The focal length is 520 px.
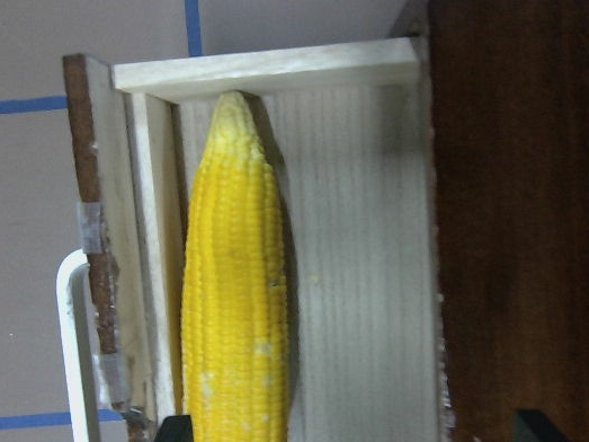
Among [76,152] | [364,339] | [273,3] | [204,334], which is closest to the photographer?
[76,152]

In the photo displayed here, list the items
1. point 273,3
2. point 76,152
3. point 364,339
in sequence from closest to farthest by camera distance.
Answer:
point 76,152
point 364,339
point 273,3

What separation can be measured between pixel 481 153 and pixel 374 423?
176mm

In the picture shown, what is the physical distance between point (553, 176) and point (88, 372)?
0.736 ft

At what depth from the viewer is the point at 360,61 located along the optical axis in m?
0.214

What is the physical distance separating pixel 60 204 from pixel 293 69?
0.262 meters

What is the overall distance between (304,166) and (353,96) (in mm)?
44

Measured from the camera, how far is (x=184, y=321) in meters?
0.242

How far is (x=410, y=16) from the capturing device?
8.10 inches

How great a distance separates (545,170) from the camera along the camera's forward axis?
0.182m

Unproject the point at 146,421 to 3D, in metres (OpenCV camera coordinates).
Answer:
(-0.065, 0.089, 0.231)

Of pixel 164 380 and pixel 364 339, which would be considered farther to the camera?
pixel 364 339

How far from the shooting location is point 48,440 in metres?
0.413

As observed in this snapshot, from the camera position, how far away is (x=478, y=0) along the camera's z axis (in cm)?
17.7

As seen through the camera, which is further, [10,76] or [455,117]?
[10,76]

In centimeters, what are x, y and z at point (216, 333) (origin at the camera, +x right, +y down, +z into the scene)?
(-3.5, 5.0, 23.3)

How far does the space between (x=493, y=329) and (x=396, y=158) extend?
0.115 meters

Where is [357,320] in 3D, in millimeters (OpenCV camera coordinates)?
(35, 55, 284)

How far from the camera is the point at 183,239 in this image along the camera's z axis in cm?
26.7

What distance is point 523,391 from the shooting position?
0.187 m

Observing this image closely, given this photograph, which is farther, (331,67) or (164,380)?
(164,380)

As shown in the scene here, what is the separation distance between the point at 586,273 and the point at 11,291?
0.394m

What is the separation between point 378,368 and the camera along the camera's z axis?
286mm
